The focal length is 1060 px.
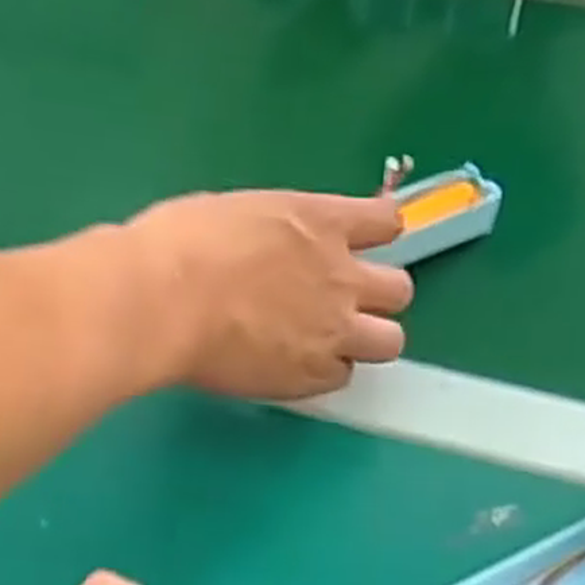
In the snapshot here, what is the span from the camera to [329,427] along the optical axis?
50.9cm

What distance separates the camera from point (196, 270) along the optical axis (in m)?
0.384

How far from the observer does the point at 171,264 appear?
372mm

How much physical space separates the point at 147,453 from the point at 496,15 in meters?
0.422

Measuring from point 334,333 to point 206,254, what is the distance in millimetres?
71

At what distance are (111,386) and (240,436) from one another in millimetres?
205

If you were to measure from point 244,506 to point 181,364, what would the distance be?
137 millimetres

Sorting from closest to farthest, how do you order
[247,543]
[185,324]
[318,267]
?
[185,324]
[318,267]
[247,543]

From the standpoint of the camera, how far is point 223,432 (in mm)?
511

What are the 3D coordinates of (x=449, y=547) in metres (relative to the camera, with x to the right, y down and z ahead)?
(0.066, 0.109, 0.466)

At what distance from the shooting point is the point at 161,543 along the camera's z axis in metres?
0.473

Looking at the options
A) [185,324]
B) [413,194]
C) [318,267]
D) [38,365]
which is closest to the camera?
[38,365]

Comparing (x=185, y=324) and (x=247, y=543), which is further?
(x=247, y=543)

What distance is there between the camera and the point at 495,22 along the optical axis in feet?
2.478

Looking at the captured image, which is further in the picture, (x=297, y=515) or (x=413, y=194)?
(x=413, y=194)

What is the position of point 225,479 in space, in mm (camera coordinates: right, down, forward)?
(-32, 87, 497)

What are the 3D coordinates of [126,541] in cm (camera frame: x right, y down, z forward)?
(-7.4, 11.1, 47.2)

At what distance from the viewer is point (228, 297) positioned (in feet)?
1.291

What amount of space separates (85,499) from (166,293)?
0.532 ft

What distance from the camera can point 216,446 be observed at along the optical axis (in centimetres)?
50.7

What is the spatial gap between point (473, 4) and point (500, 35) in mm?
35

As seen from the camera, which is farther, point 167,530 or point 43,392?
point 167,530

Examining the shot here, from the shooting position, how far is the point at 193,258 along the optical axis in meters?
0.386
